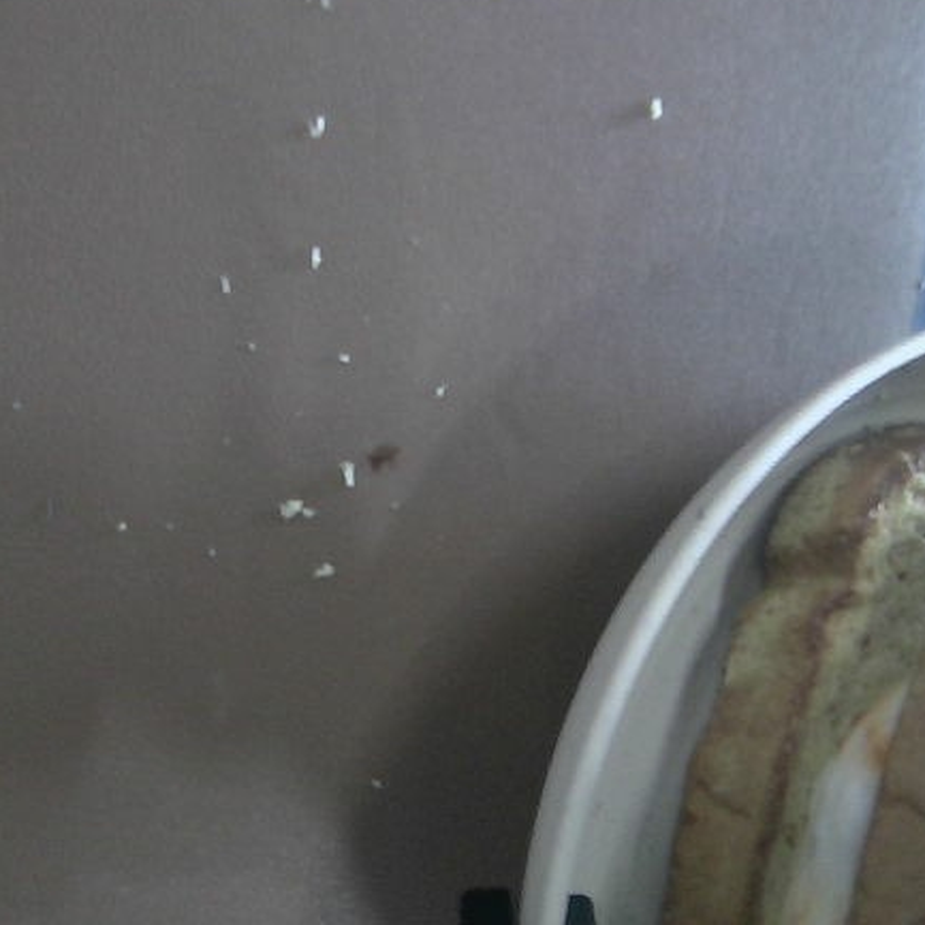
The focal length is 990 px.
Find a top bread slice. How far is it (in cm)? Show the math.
Pixel: (868, 545)
Opposite edges: (740, 620), (878, 698)
Apparent size = sqrt((878 - 740)**2 + (698 - 620)**2) = 159 px
Real size ~ 2.5 cm
Depth = focal length * real size / apparent size = 990 * 2.5 / 159 = 15.6 cm
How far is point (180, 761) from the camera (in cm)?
16.1
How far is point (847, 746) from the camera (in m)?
0.150
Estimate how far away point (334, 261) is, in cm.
16.3
